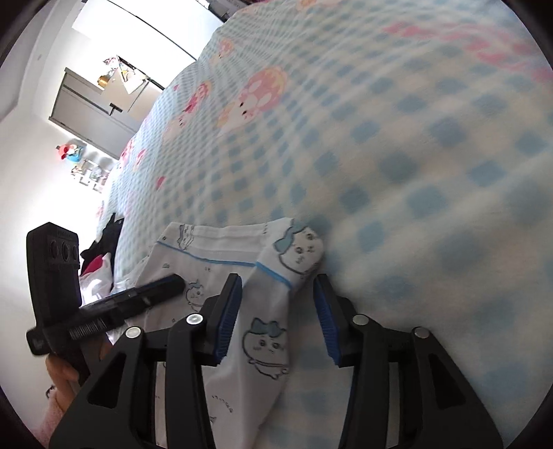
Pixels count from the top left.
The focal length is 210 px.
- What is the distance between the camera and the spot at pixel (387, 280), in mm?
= 89
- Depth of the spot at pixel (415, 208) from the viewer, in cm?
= 9.0
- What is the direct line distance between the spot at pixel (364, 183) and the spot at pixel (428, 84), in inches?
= 4.2
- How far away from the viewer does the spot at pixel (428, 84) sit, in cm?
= 10.6
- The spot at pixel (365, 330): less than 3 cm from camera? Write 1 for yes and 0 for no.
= 0
